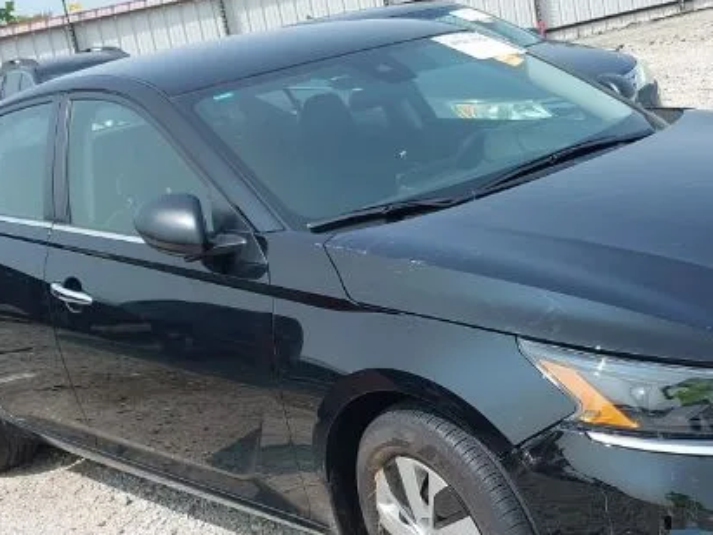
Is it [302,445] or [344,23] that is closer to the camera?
[302,445]

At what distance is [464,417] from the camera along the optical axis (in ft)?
9.79

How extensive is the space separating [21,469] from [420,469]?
3159mm

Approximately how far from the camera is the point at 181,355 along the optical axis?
3895mm

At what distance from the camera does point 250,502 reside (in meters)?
3.89

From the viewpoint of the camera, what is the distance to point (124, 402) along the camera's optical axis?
4.29 m

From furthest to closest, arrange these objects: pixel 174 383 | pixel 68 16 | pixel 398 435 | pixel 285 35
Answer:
pixel 68 16 → pixel 285 35 → pixel 174 383 → pixel 398 435

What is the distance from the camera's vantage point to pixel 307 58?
430cm

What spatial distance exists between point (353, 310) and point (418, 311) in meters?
0.23

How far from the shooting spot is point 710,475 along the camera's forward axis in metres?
2.64

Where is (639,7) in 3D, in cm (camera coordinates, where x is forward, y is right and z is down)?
(2655, 596, -547)

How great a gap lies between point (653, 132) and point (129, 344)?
1.83 m

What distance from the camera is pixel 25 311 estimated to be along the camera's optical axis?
473 cm

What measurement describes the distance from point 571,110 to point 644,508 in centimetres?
187

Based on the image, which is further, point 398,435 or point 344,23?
point 344,23

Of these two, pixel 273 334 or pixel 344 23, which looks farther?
pixel 344 23

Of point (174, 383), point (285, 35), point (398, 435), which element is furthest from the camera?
point (285, 35)

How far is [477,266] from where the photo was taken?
3.10 metres

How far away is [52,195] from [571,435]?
247cm

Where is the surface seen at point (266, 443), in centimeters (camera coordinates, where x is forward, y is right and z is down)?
(366, -26, 51)

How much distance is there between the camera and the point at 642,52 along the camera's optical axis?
1884 centimetres

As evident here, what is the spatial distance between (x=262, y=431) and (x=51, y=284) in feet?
4.03

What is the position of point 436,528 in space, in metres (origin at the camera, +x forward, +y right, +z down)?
(3.18, 0.20, 0.67)
